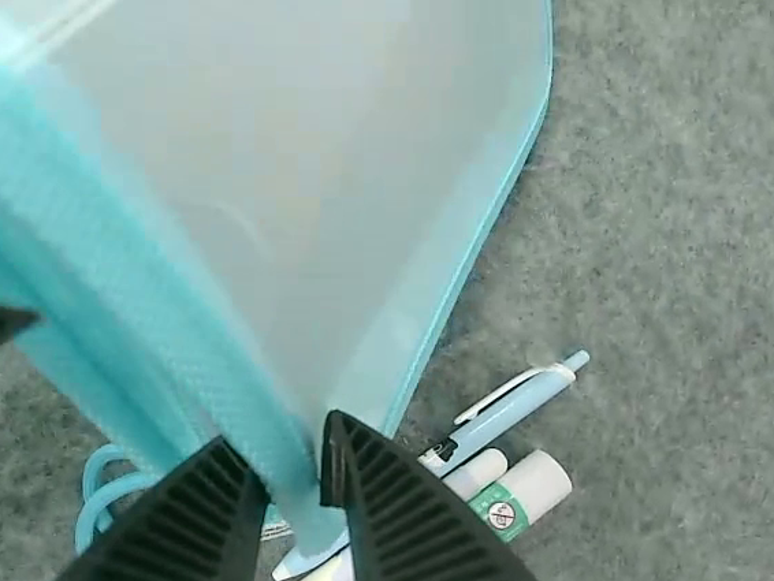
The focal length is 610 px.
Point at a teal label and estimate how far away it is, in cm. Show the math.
Location: (498, 509)
Edge pixels: (481, 492), (521, 531)
Size in pixels = √((521 − 481)² + (531 − 492)²) = 56 px
Physical size ≈ 1.9 cm
Depth = focal length × physical size / size in pixels = 610 × 1.9 / 56 = 20.7 cm
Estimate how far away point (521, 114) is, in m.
0.235
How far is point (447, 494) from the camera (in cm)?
10.0
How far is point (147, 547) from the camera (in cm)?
8.6
